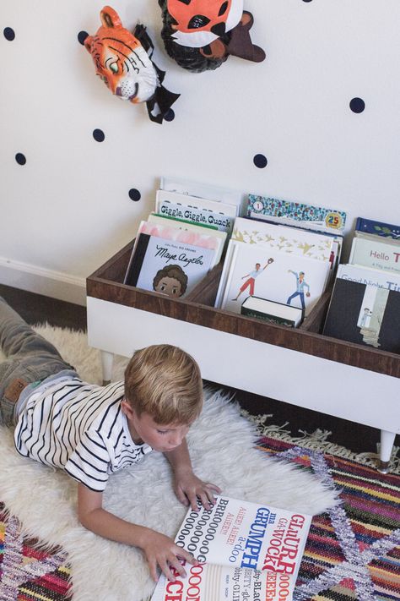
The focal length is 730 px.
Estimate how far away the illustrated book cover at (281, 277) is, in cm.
173.3
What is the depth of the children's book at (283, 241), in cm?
174.6
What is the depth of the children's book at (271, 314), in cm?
163.2
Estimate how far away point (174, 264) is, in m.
1.78
